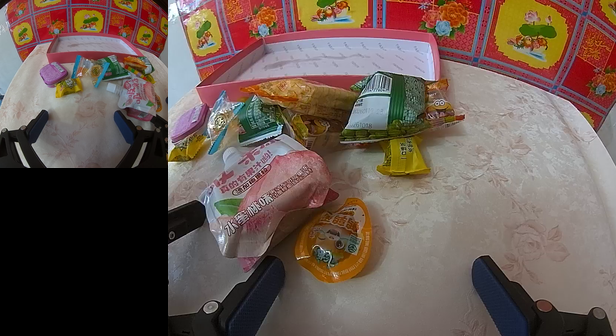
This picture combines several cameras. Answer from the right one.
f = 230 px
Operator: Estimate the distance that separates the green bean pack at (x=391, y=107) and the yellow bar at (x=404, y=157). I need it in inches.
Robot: 1.2 inches.
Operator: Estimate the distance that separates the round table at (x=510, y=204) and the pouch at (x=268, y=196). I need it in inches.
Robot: 5.7 inches.
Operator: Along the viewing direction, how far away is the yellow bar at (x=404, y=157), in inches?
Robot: 5.3 inches.
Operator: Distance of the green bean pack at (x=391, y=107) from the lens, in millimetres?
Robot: 125 millimetres.
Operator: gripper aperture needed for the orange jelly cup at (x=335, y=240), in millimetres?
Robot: 39 millimetres.
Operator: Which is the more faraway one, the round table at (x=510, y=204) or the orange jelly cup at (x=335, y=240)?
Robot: The round table.
